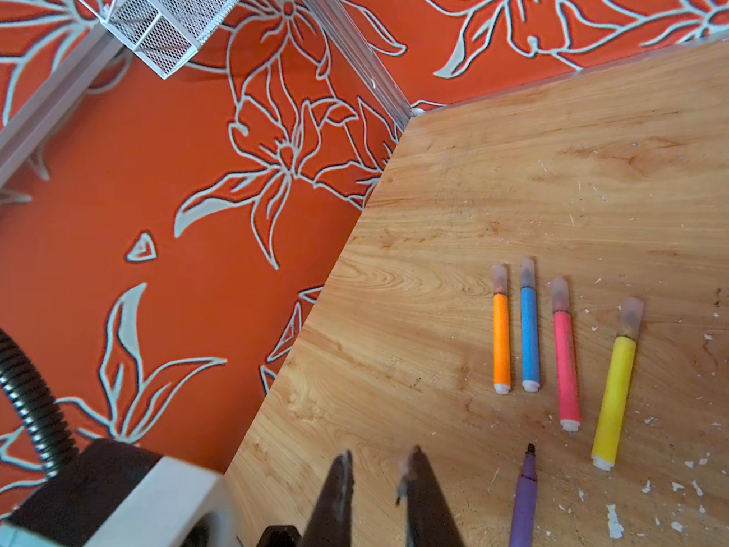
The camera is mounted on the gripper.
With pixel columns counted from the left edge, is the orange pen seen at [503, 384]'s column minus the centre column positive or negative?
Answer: positive
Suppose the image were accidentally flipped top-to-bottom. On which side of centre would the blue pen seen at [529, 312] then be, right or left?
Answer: right
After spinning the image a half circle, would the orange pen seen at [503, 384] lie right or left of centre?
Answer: left
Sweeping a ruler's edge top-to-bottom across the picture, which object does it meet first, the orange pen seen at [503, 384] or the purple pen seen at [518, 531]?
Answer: the orange pen
